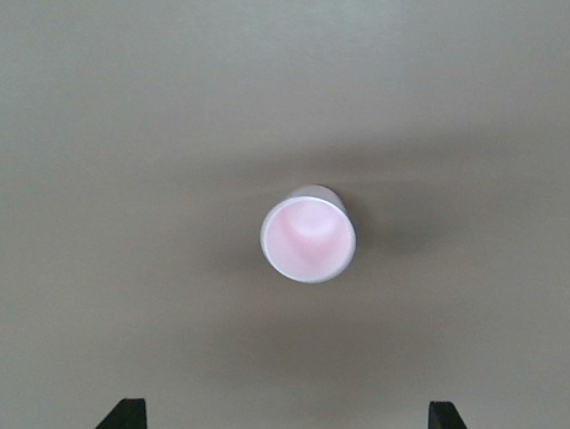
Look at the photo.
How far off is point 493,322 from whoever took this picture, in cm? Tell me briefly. The z-distance from the camera to point 493,322 is 49.0cm.
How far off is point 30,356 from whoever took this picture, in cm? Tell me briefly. The z-distance from the camera to point 30,356 is 57.1cm.
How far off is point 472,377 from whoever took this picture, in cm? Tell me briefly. The z-distance from the camera to point 472,377 is 51.5cm.
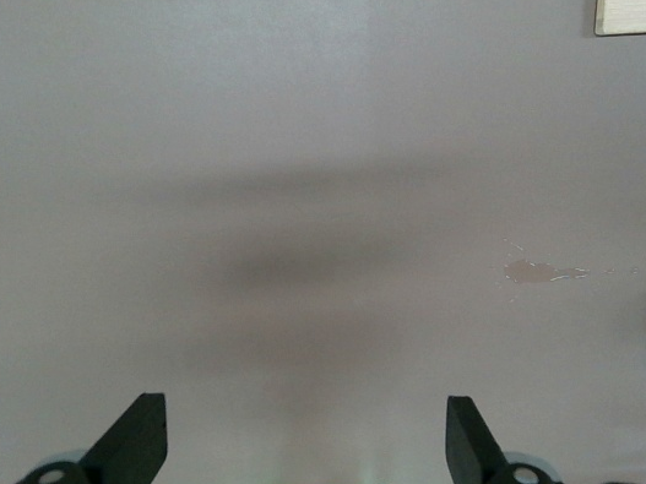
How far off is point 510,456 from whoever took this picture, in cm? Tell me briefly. The z-distance from the camera to point 510,456 is 69.5cm.
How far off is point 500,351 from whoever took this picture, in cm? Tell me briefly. The z-distance from the camera to point 500,351 is 63.3cm.
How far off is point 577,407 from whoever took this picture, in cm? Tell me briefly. The z-distance from the camera to point 577,407 is 67.0cm.
